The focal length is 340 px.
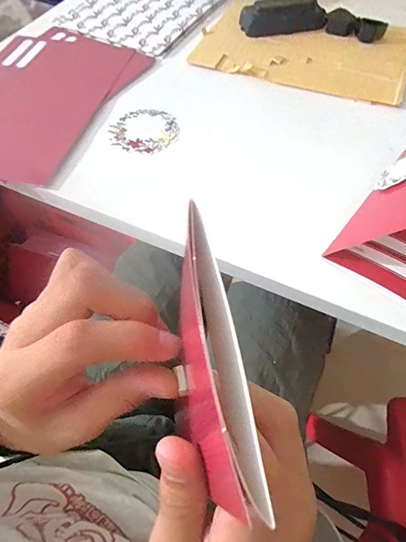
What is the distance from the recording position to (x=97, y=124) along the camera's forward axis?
376 millimetres

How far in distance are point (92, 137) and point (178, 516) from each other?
35.1cm

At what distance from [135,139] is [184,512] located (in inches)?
13.34

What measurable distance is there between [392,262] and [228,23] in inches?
16.07

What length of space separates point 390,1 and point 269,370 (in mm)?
590

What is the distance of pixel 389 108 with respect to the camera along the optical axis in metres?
0.388

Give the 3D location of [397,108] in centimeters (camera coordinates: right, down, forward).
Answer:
(21.6, -17.9, 38.7)

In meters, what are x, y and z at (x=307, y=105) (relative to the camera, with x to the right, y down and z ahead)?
(0.118, -0.187, 0.395)

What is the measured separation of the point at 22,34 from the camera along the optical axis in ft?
1.595

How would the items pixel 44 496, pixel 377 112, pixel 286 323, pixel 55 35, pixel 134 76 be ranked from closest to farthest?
pixel 44 496 → pixel 286 323 → pixel 377 112 → pixel 134 76 → pixel 55 35

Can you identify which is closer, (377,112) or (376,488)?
(377,112)

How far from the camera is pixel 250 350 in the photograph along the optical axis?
0.326m

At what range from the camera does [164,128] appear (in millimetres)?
372

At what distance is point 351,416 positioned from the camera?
0.701m

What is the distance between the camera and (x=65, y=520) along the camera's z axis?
9.36 inches

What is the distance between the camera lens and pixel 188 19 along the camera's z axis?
0.491 m

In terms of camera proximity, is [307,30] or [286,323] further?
[307,30]

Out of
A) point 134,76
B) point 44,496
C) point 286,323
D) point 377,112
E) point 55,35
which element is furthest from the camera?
point 55,35

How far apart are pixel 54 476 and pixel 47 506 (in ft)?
0.071

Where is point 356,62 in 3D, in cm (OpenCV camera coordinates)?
(18.8, -25.4, 42.9)

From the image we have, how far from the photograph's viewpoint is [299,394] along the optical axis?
31.9 centimetres

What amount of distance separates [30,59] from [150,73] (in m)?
0.161

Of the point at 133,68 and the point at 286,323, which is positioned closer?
the point at 286,323
